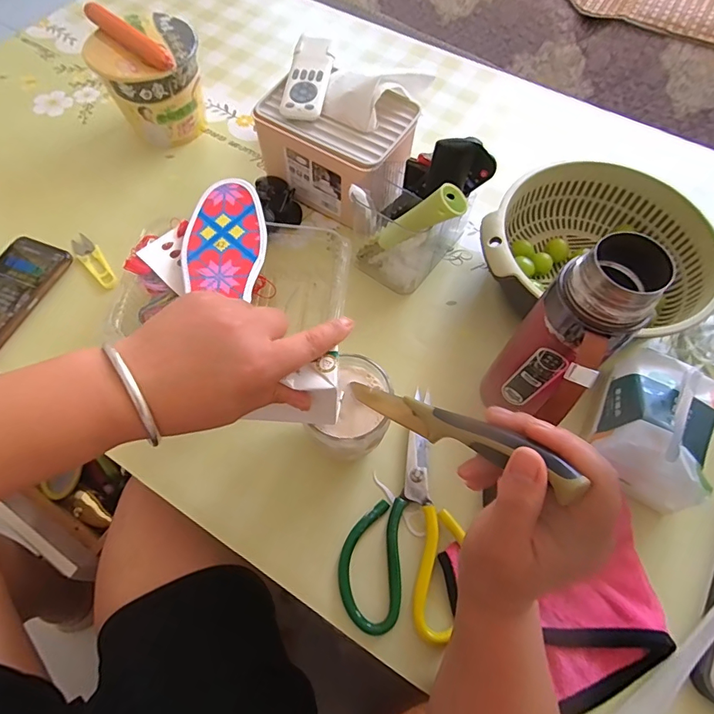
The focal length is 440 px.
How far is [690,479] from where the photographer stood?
34.4cm

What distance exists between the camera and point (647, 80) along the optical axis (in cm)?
94.1

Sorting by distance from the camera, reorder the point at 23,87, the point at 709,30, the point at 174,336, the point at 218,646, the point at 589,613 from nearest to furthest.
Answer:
the point at 174,336, the point at 589,613, the point at 218,646, the point at 23,87, the point at 709,30

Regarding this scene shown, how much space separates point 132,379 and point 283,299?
0.271 m

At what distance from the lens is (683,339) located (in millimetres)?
476

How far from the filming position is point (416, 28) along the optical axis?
1091mm

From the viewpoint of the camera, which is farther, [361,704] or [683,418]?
[361,704]

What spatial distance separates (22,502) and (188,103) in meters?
0.607

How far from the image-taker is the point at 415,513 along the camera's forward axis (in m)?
0.395

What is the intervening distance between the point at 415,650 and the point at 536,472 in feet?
0.724

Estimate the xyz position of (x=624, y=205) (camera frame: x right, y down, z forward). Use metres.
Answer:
(0.315, -0.178, 0.517)

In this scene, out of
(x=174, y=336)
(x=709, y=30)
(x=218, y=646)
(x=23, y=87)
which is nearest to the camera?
(x=174, y=336)

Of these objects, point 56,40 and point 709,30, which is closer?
point 56,40

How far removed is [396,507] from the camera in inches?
15.53

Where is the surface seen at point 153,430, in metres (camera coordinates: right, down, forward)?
(-0.117, 0.042, 0.253)

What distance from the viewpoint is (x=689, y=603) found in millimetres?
365

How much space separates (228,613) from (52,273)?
0.416m

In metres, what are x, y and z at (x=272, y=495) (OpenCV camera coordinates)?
(-0.079, 0.130, 0.413)

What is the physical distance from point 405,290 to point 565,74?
2.819 ft

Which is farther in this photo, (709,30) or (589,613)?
(709,30)

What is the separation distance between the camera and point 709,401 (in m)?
0.376

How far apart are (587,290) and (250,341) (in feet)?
0.691

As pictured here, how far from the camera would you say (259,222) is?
46.9 cm
